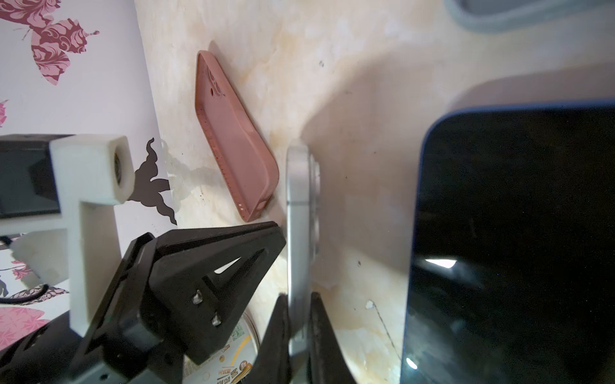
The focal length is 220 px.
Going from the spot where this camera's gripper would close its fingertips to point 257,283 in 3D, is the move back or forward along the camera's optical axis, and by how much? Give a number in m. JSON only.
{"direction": "forward", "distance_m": 0.058}

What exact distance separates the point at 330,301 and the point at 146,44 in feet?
1.951

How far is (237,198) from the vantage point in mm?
217

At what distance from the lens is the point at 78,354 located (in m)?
0.094

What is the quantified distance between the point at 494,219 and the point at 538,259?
13 mm

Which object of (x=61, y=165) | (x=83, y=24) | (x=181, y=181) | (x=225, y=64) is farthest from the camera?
(x=83, y=24)

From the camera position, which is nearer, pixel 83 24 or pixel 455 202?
pixel 455 202

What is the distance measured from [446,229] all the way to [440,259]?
1.1 centimetres

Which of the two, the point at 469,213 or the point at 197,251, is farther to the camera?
the point at 197,251

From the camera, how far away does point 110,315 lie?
0.104 metres

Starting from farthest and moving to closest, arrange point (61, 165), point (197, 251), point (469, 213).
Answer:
point (197, 251)
point (61, 165)
point (469, 213)

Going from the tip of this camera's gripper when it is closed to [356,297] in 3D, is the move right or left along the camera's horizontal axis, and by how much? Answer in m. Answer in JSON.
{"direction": "right", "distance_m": 0.032}

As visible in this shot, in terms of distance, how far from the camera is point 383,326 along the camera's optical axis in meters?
0.111

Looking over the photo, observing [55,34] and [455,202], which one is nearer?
[455,202]

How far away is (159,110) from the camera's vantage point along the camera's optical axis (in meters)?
0.487

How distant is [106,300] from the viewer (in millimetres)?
117

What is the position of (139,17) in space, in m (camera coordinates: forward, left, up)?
(0.471, 0.351, 0.342)

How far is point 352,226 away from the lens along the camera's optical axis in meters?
0.115

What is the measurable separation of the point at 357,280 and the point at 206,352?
105mm

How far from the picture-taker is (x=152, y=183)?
606 mm

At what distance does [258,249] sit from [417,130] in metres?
0.116

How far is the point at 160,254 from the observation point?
0.466ft

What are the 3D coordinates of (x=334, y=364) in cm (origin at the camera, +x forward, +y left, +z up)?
(6.1, -1.0, -4.7)

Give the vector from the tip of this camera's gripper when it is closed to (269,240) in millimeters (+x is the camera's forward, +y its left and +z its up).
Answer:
(57, 22, 14)

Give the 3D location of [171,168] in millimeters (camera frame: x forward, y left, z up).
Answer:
(495, 295, 34)

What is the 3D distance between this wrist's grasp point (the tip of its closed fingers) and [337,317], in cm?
5.7

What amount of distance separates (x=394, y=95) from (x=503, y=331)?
0.268 ft
